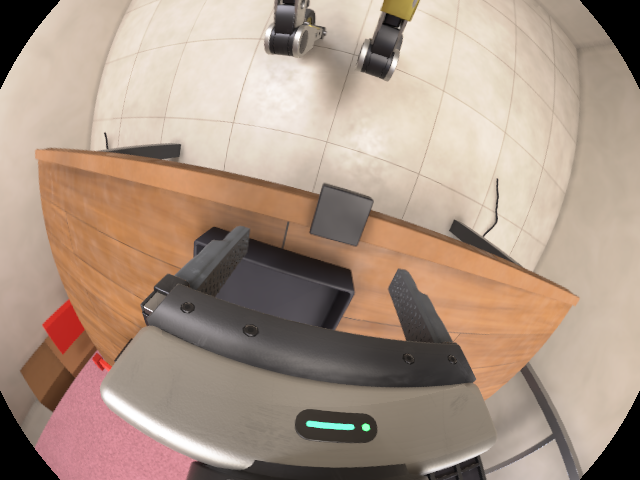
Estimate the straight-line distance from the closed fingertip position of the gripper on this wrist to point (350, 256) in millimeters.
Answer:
101

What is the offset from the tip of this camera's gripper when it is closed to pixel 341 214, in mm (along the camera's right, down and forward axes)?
(18, -39, 45)

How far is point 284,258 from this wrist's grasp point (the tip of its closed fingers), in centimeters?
8.5

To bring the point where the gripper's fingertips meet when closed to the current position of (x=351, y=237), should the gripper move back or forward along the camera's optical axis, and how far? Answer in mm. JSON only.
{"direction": "forward", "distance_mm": 53}

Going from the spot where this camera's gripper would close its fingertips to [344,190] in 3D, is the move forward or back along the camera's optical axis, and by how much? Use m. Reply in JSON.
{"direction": "forward", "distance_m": 0.039}

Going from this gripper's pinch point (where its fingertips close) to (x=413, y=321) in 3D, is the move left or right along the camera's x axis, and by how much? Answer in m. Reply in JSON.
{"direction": "right", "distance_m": 0.052}

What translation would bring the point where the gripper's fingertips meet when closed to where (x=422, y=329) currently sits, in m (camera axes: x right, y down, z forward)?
(0.053, 0.033, -0.053)

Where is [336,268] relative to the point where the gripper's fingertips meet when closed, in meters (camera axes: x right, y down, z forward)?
(0.017, 0.018, 0.091)

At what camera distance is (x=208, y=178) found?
0.204 metres

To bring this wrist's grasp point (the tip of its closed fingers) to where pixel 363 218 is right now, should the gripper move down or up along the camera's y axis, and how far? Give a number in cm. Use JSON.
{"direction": "up", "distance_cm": 3.5}

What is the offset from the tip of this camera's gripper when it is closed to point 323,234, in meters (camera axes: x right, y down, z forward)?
(0.001, -0.020, 0.053)

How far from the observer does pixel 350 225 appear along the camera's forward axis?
200mm

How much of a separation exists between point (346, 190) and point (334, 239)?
0.049 metres

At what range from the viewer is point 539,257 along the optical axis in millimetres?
1028

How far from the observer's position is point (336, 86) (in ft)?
2.482

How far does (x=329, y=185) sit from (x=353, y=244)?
2.44 inches

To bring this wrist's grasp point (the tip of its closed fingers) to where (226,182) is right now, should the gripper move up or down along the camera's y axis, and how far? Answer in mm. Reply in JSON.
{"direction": "up", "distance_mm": 76}

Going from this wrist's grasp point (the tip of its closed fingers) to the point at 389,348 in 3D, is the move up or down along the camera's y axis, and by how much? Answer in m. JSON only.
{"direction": "down", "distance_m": 0.021}

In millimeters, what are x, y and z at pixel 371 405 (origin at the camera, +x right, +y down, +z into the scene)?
(13, 41, 40)

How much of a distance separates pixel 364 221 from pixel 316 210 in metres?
0.046
